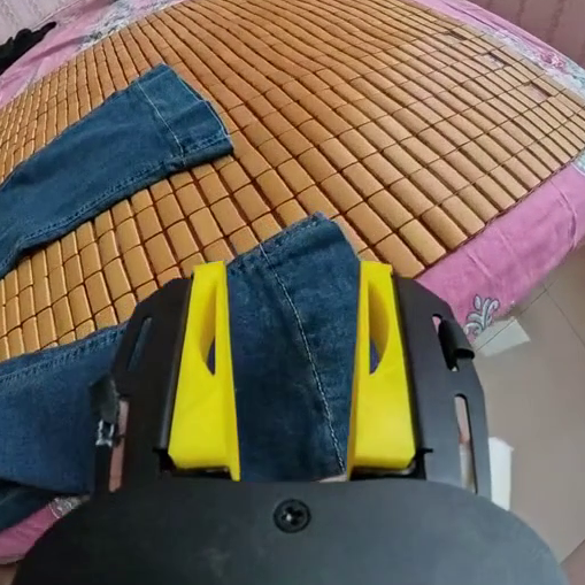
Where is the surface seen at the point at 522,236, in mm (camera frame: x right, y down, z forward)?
(225, -50, 265)

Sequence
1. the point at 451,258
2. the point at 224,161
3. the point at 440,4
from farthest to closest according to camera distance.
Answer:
the point at 440,4, the point at 224,161, the point at 451,258

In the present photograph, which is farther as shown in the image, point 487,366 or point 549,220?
point 487,366

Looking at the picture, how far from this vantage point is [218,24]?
1.613 ft

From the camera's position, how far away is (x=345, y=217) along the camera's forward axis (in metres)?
0.29

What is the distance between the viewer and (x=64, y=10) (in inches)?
34.43

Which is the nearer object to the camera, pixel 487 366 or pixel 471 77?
pixel 471 77

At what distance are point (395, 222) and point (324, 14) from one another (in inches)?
19.16

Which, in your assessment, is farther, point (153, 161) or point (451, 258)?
point (153, 161)

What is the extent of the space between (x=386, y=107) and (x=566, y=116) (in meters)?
0.27

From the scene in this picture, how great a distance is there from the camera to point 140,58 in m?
0.49

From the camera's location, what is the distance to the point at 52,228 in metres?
0.33

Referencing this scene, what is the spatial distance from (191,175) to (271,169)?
0.316 ft

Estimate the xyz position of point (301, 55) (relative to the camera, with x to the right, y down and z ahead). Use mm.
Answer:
(13, -354, 404)

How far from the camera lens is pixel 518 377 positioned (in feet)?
2.39

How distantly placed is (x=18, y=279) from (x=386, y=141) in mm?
475

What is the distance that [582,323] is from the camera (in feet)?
2.42

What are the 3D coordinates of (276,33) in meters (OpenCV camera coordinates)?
(-0.029, -0.442, 0.443)

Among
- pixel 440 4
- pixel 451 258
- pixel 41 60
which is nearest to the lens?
pixel 451 258

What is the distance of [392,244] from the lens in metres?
0.27

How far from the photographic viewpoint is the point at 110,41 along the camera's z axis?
566 millimetres

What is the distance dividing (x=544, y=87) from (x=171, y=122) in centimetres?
54.5

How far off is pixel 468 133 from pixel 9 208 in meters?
0.64
